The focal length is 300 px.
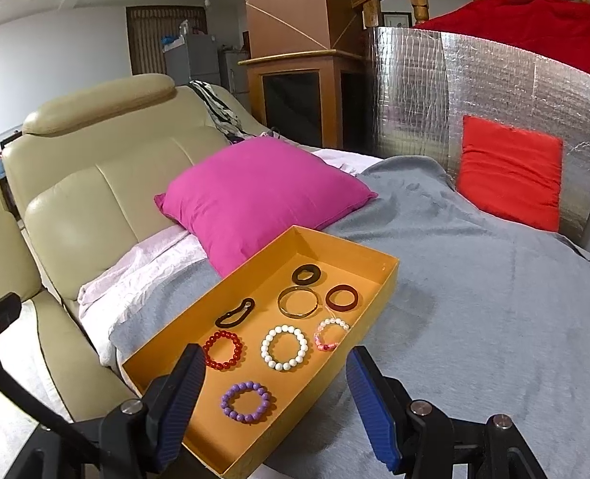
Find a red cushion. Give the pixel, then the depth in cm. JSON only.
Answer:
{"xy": [510, 176], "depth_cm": 77.9}

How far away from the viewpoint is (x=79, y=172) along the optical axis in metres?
0.598

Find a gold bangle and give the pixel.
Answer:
(299, 301)

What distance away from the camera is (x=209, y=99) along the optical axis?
1.005 m

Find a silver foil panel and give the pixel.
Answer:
(522, 88)

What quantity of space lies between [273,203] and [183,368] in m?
0.471

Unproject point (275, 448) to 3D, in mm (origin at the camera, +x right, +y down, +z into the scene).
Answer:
(-17, 224, 259)

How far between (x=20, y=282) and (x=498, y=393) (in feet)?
3.317

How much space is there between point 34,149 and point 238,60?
482.7 centimetres

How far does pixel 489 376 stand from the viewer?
297 millimetres

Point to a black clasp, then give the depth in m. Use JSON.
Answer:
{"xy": [236, 314], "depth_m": 0.430}

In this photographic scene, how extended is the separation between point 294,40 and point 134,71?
4.007 meters

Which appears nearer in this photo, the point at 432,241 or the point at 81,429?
the point at 81,429

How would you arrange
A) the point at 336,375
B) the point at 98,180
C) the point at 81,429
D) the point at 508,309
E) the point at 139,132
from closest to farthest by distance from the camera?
the point at 81,429, the point at 336,375, the point at 508,309, the point at 98,180, the point at 139,132

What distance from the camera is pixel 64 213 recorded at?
21.40 inches

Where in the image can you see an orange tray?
(369, 291)

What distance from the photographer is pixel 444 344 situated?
0.359 metres

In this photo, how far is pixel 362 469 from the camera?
8.90 inches

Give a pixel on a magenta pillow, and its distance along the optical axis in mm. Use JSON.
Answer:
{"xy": [263, 196], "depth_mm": 558}

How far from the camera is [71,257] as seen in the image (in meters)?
0.537

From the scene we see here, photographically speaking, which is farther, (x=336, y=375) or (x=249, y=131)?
(x=249, y=131)

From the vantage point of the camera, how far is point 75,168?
0.611 meters

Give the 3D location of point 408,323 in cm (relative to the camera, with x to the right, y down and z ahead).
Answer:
(17.0, 12.0, 40.1)
